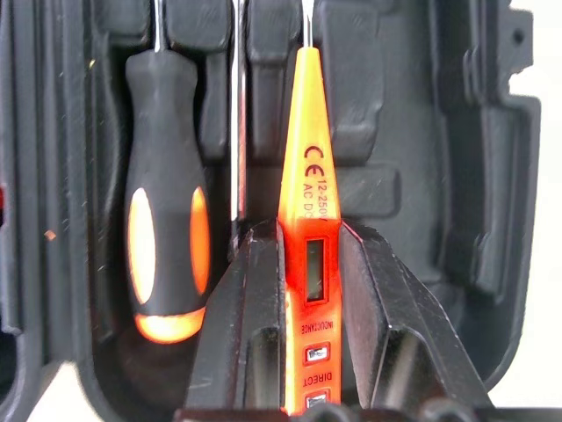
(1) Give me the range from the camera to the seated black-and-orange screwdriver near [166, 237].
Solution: Roughly 9.0 centimetres from the viewpoint.
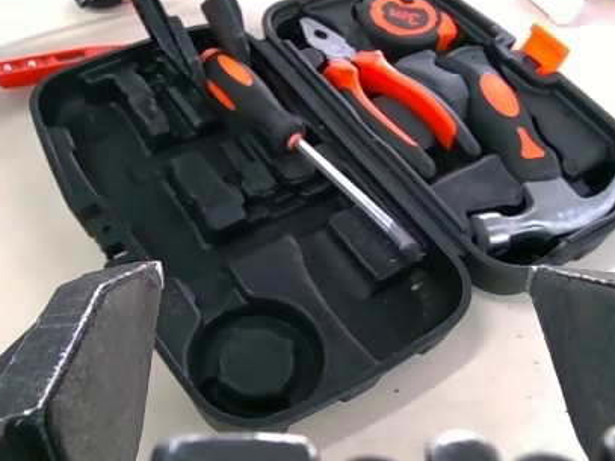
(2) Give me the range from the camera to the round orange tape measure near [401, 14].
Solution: Roughly 39.4 centimetres from the viewpoint.
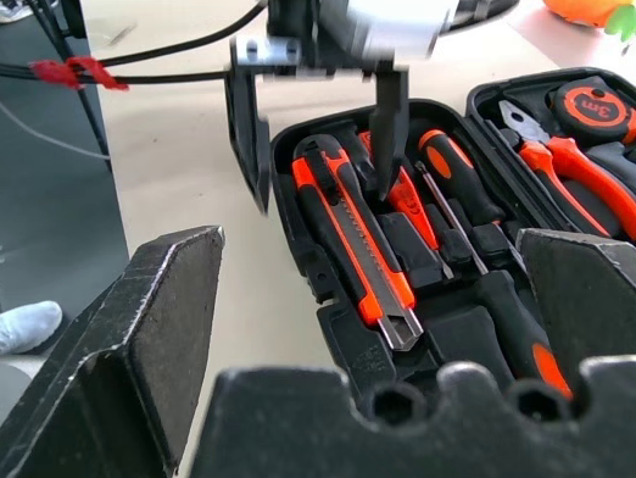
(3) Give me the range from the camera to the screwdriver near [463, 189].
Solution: Roughly 29.0 centimetres from the viewpoint.
